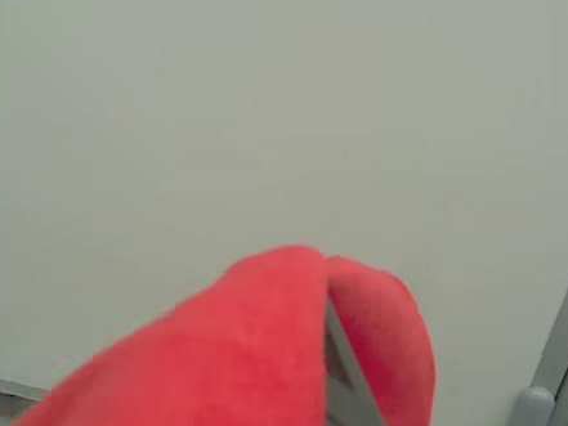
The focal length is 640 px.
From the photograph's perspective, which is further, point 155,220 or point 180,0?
point 155,220

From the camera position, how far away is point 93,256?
71.6 centimetres

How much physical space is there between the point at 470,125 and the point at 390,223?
124 mm

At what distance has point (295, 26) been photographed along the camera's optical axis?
23.85 inches

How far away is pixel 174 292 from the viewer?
716 millimetres

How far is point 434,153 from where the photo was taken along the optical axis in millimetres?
632

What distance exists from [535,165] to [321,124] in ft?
0.69

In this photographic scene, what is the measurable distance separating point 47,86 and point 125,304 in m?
0.26

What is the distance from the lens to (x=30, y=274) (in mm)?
734

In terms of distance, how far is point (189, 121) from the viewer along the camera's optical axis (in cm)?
64.9

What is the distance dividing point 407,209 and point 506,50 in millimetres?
175

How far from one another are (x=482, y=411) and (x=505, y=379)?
1.94 inches

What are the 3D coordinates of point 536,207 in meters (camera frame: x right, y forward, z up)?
(0.251, 0.640, 0.004)

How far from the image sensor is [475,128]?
620 millimetres

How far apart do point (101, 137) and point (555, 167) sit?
0.46 metres

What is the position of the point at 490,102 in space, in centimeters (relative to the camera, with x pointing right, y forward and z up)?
(19.4, 61.1, 10.4)

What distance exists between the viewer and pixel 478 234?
2.150ft

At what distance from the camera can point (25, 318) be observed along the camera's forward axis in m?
0.76

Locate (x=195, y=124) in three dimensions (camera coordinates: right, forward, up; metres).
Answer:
(-0.091, 0.649, 0.090)
